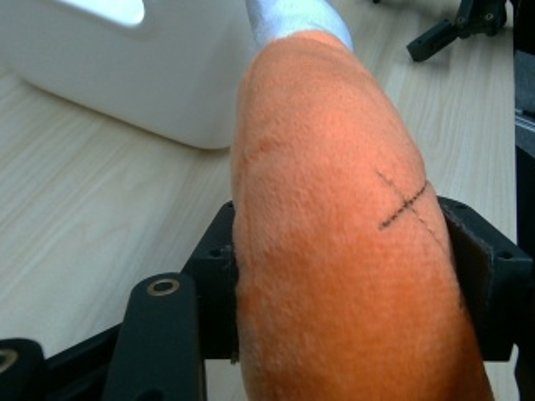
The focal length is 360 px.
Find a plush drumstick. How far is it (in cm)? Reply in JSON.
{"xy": [356, 329], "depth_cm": 6.3}
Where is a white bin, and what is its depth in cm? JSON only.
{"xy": [147, 64], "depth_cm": 18.3}
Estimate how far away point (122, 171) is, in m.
0.222
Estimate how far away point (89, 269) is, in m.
0.189
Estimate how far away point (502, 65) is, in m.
0.366
